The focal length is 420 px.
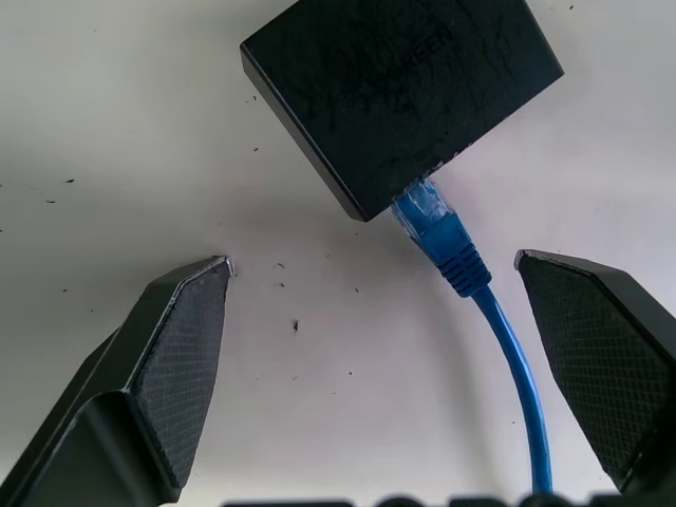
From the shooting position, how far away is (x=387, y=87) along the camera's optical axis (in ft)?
0.279

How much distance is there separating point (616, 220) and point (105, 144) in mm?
140

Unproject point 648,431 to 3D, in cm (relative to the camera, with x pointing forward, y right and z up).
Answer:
(6.2, 4.8, -2.7)

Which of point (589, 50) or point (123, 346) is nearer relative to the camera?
point (123, 346)

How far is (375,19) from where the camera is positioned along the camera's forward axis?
0.083 m

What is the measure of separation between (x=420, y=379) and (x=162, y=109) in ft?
0.312

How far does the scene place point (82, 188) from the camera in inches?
3.75

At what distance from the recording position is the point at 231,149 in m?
0.099

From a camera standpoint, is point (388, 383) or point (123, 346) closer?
point (123, 346)

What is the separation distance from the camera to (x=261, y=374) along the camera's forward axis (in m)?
0.107

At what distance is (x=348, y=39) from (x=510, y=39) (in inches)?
1.37

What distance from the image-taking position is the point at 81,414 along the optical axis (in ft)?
0.181

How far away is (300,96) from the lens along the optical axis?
0.082m

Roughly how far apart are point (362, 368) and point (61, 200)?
8.4 cm

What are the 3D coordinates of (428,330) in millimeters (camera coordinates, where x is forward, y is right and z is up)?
(114, 26, -21)

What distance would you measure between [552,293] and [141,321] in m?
0.081

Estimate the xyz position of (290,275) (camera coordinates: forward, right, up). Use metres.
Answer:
(0.106, -0.010, -0.006)

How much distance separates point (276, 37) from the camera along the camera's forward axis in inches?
3.16

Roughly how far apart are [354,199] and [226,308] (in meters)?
0.043

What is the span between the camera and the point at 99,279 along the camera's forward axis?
0.322ft

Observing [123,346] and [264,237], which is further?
[264,237]
